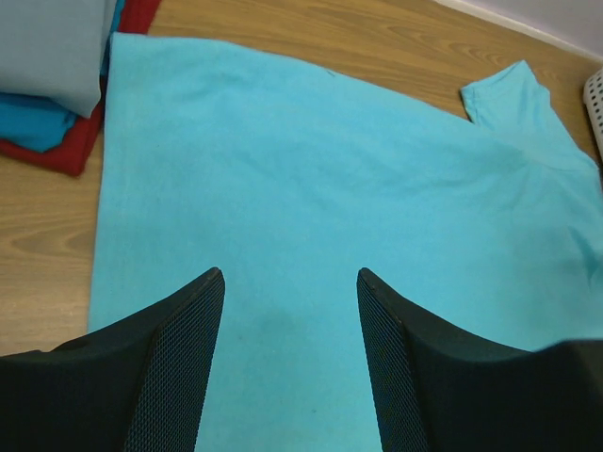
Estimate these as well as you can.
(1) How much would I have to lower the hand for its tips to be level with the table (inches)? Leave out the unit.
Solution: 4.7
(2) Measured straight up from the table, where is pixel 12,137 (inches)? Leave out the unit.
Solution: 0.8
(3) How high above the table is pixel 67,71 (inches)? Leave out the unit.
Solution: 1.8
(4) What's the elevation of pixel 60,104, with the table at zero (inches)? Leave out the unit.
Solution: 1.2
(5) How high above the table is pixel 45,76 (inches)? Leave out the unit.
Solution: 1.8
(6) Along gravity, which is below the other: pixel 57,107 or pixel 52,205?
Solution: pixel 52,205
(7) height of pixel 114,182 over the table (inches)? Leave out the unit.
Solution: 0.0
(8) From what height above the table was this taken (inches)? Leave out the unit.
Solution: 10.2
